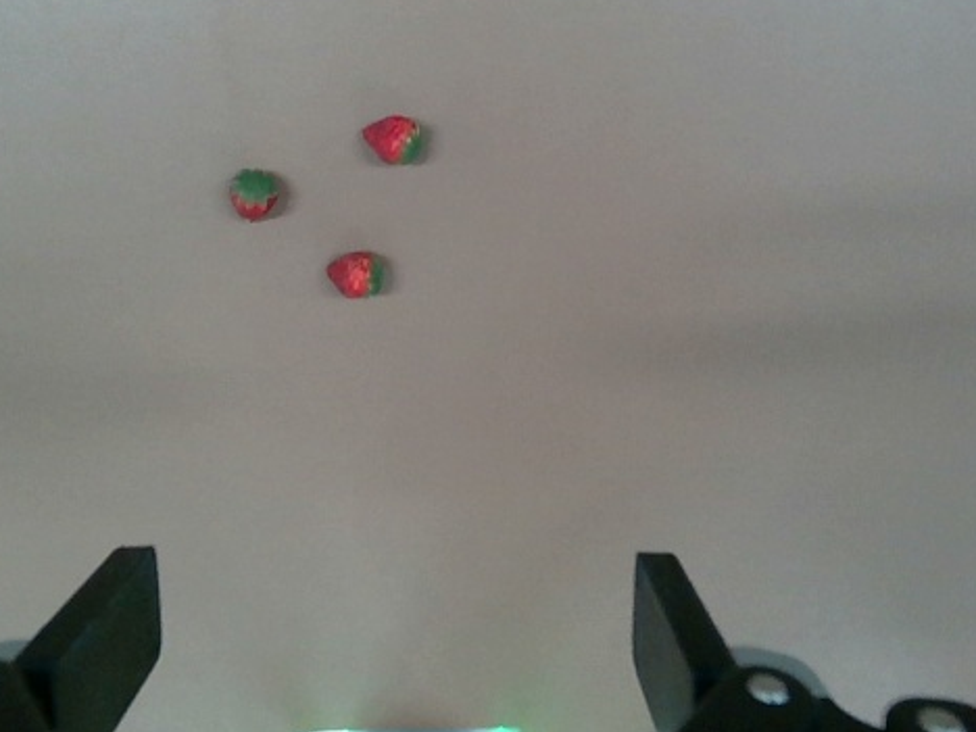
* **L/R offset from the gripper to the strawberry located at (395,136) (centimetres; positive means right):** -2.6
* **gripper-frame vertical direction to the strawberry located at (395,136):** up
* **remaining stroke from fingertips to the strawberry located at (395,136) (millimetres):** 369
